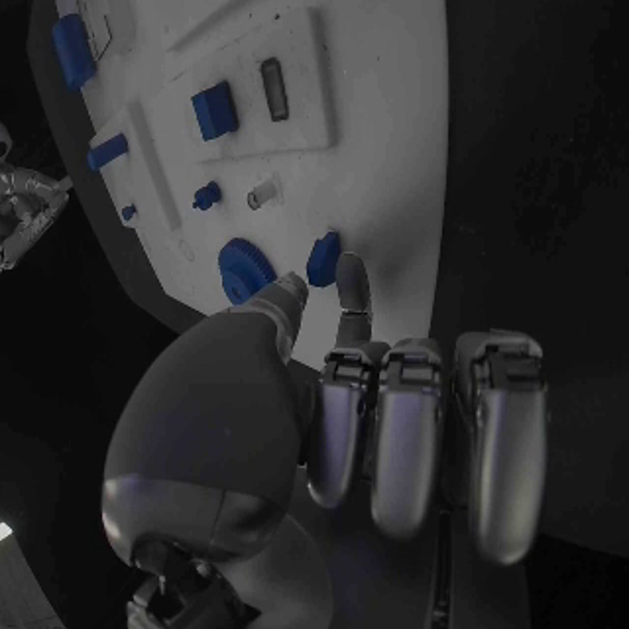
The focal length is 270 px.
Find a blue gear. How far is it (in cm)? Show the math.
Pixel: (244, 270)
Opposite edges: (223, 280), (262, 253)
Span in the image = sqrt((262 - 223)^2 + (280 - 253)^2) = 47 px
Real span ≈ 3.8 cm
Depth = focal length * real span / span in the image = 270 * 3.8 / 47 = 21.8 cm
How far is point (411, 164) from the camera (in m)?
0.104
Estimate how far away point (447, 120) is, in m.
0.085
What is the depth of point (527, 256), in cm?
9.5
